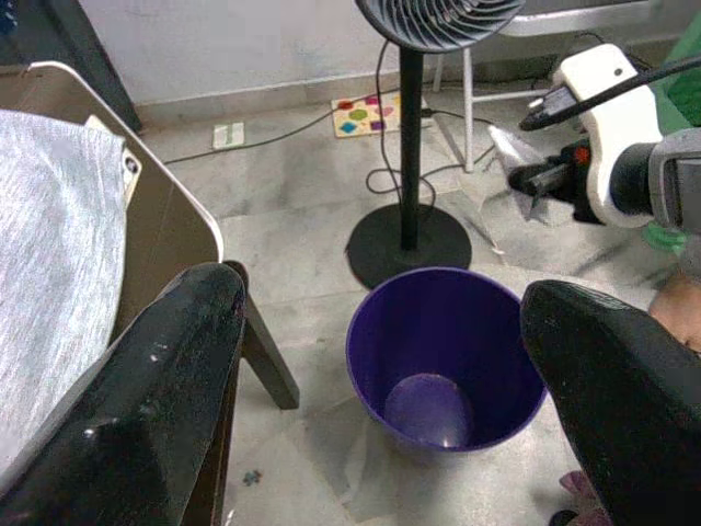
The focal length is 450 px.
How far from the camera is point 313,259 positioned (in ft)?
3.493

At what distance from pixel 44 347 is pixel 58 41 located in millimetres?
1195

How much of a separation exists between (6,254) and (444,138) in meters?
1.248

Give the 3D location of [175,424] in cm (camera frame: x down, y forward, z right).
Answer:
(2.4, 6.6, -2.7)

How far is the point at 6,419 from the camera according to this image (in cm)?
16.8

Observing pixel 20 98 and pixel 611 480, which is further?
pixel 20 98

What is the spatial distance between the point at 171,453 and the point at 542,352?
7.4 cm

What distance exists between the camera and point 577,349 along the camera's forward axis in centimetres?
8.0

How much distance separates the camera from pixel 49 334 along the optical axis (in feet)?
0.605

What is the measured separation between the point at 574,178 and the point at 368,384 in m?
0.492

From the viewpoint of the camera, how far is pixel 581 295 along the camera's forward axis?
0.086 meters

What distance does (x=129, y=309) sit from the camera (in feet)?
0.917

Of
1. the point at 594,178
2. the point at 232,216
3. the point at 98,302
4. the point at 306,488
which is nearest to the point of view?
the point at 98,302

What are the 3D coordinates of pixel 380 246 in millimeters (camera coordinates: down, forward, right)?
(-44, 1058, 62)

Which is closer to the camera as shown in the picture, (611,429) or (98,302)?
(611,429)

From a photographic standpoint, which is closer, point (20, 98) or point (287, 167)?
point (20, 98)

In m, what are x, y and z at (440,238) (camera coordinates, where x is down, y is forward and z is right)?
(-0.062, 1.057, 0.206)

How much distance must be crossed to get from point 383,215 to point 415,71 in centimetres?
45.1

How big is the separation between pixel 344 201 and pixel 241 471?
680 mm

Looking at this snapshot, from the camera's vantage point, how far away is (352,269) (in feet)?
3.393

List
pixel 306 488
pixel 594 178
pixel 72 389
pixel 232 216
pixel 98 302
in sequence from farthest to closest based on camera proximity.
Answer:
1. pixel 232 216
2. pixel 306 488
3. pixel 594 178
4. pixel 98 302
5. pixel 72 389

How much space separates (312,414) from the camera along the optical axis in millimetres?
858

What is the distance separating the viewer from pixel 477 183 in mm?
1191
